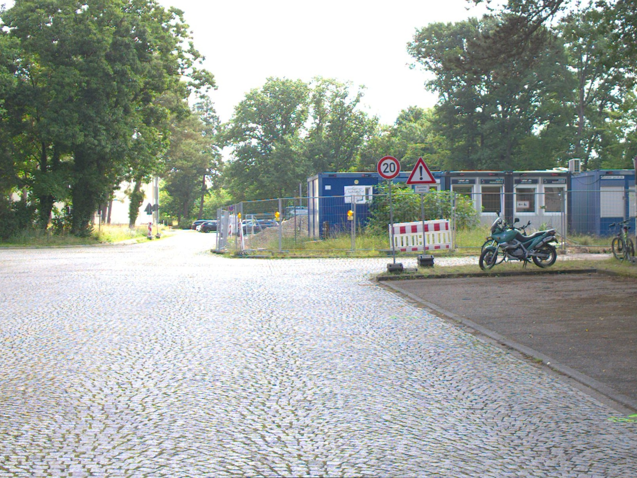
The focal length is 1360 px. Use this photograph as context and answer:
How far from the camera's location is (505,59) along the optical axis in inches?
1524

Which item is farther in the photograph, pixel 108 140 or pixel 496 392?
pixel 108 140

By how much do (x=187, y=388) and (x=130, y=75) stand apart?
2726 inches

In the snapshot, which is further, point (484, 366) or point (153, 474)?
point (484, 366)

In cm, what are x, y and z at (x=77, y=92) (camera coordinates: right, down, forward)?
(-1382, -833, 7812)

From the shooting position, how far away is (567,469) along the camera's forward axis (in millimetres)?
8736

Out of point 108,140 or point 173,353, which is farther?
point 108,140

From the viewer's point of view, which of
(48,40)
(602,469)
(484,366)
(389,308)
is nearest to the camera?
(602,469)

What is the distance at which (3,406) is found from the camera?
1070 centimetres

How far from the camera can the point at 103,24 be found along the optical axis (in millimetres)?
79807

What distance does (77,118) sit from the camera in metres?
79.3

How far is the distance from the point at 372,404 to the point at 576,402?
1.86 m

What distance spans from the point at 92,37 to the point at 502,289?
2130 inches

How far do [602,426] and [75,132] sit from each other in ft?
230

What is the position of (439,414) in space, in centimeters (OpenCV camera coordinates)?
(98, 141, 1106)

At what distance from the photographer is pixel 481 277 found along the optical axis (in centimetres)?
3377

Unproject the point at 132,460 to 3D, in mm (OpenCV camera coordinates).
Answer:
(-1153, 1360, 8443)

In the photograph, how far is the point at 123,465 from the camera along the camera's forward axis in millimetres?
8242

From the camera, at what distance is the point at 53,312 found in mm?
21043

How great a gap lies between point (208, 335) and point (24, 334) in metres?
2.32

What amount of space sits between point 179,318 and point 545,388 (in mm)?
8666

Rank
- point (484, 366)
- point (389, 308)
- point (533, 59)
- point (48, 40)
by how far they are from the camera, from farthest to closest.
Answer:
point (48, 40), point (533, 59), point (389, 308), point (484, 366)

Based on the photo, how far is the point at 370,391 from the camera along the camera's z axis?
12347 millimetres
